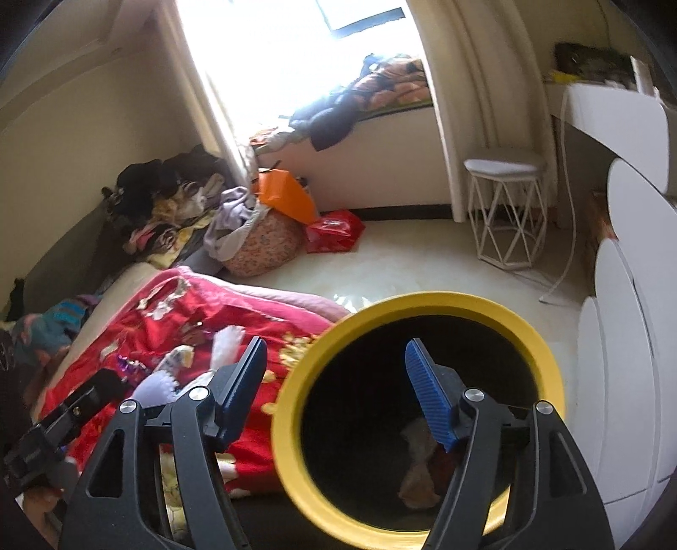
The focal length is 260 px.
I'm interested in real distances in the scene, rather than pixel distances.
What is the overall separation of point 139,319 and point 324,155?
136.3 cm

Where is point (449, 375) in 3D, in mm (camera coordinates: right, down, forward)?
(43, 38, 88)

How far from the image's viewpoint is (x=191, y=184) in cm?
156.3

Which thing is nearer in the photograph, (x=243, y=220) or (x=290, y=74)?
(x=243, y=220)

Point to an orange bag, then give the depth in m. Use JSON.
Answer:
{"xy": [288, 195], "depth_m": 1.512}

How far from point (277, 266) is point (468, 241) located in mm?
1131

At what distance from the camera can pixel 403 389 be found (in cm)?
34.4

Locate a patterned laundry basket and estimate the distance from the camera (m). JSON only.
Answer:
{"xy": [262, 241], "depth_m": 1.512}

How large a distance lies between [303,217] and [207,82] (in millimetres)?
1300

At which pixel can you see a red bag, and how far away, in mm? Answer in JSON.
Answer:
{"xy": [334, 231], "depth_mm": 1512}

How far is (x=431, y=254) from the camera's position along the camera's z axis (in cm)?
119.9

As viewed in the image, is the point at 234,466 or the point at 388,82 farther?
the point at 388,82

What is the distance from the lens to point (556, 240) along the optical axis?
35.67 inches

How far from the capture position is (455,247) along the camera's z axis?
3.852ft

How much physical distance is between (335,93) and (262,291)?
50.92 inches

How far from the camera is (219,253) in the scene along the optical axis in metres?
1.519

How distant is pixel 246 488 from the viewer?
199 millimetres

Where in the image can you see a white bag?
(417, 478)

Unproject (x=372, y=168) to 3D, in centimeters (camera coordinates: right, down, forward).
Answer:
(20.9, -63.7, 141.5)

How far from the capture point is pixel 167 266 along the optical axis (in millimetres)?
1476

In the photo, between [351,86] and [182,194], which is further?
[182,194]
